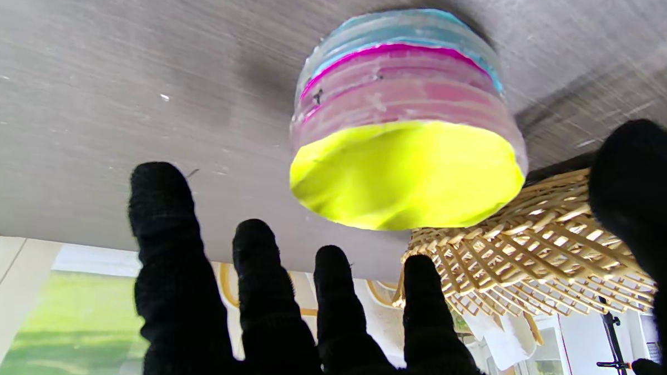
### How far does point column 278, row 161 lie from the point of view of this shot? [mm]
204 mm

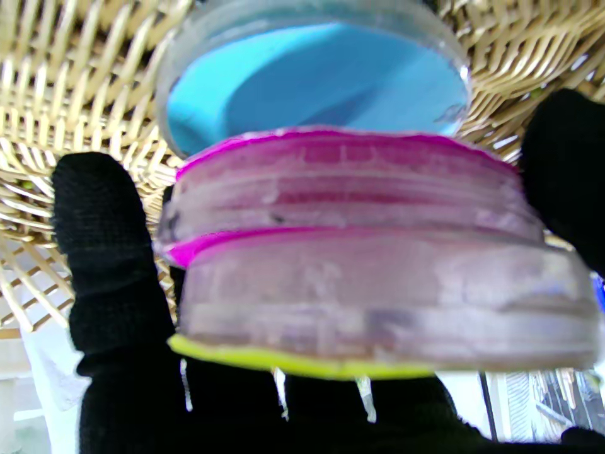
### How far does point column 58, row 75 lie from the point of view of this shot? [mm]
91 mm

